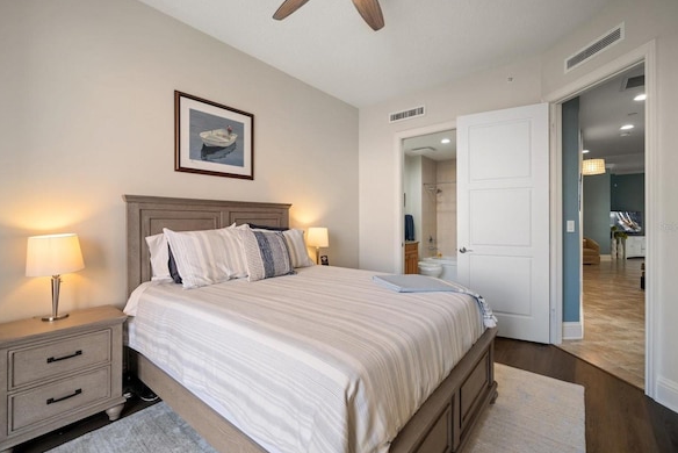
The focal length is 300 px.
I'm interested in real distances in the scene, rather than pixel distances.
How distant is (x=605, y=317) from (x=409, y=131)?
3329mm

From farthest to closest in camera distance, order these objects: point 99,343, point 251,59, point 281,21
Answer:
1. point 251,59
2. point 281,21
3. point 99,343

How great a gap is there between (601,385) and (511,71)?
3.01m

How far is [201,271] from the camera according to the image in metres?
2.02

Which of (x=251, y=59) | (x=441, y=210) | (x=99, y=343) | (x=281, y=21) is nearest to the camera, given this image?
(x=99, y=343)

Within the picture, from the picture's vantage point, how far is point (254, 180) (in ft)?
10.1

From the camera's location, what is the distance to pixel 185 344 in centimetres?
147

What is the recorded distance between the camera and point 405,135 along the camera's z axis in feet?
13.2

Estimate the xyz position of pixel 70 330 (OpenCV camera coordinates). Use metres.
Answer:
(-1.46, 0.56, 1.59)

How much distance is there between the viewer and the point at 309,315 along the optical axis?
1.38 meters

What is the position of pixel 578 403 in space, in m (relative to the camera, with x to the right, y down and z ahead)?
(1.56, 1.16, 2.02)

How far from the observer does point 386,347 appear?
1084 millimetres

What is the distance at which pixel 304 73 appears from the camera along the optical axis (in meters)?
3.44

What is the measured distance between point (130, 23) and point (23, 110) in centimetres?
99

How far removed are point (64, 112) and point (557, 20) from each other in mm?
3830

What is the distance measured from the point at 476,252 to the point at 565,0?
7.43ft

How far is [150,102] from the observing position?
2.33 metres

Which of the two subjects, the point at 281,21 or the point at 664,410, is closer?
the point at 664,410

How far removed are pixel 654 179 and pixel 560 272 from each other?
1.24 m

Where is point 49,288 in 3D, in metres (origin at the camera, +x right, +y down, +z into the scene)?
(-1.84, 0.39, 1.87)

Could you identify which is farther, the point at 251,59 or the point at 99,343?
the point at 251,59

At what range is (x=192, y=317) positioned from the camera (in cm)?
148

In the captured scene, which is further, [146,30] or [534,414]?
[146,30]
